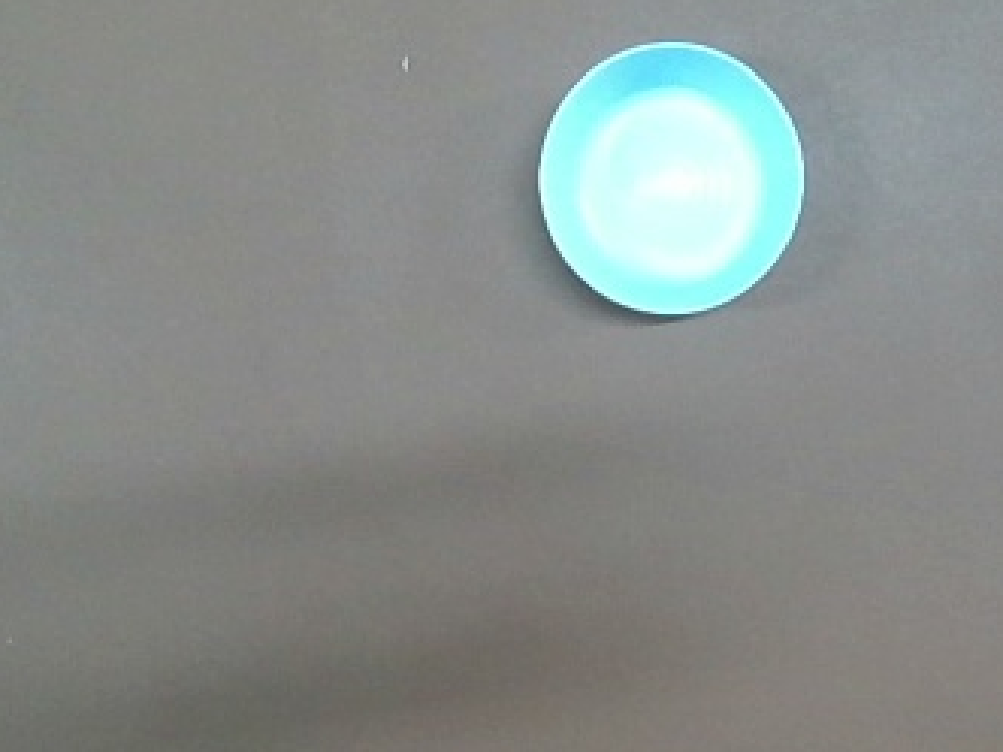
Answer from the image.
object width the blue bowl at pixel (669,167) = 4.8 in
